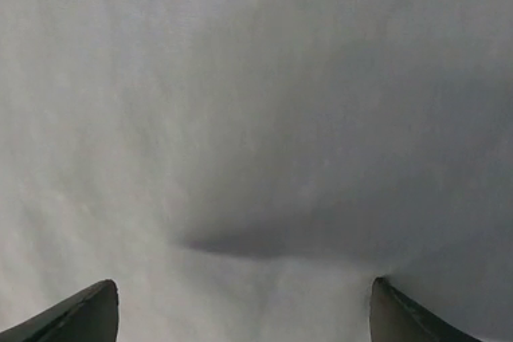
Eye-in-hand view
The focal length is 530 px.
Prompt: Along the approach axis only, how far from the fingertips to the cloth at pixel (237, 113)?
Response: about 0.03 m

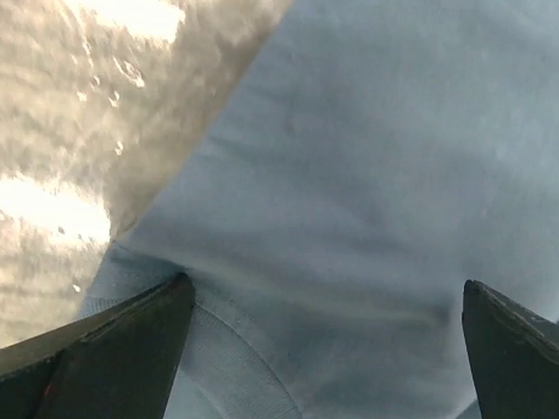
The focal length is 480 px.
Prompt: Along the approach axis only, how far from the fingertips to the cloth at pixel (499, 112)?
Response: about 0.05 m

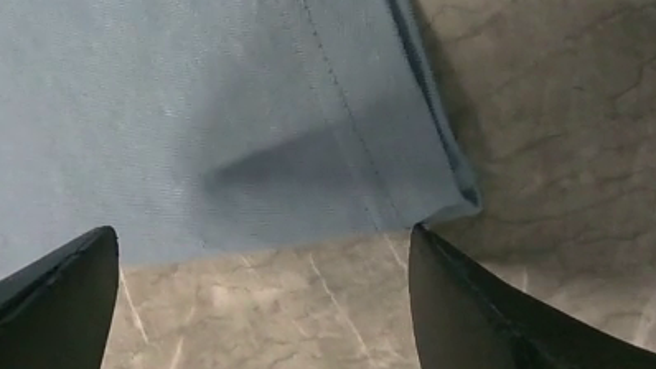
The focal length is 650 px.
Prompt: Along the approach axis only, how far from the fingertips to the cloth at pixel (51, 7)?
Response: about 0.05 m

